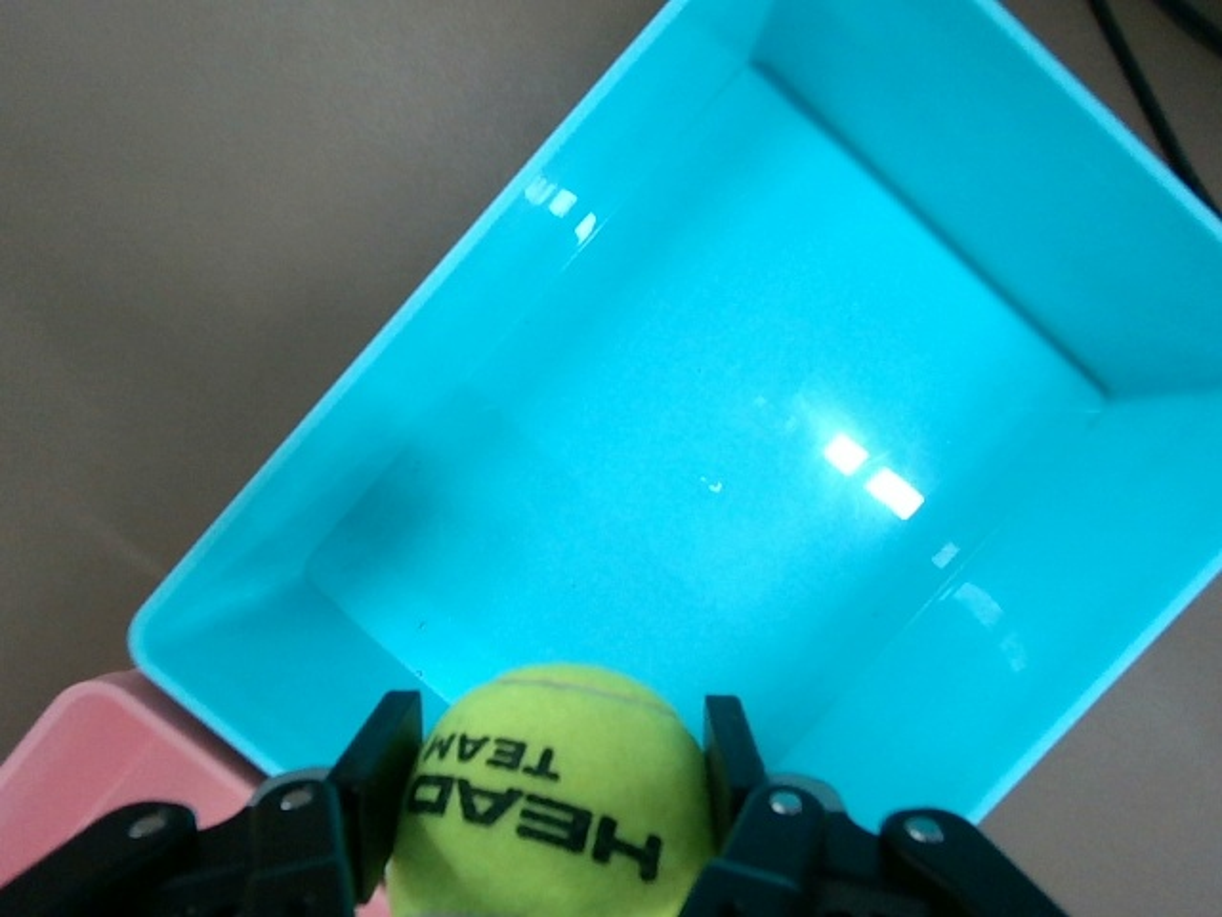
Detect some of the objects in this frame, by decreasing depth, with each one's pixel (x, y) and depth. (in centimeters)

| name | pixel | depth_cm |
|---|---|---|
| blue plastic bin | [850, 371] | 32.5 |
| pink plastic bin | [111, 742] | 24.3 |

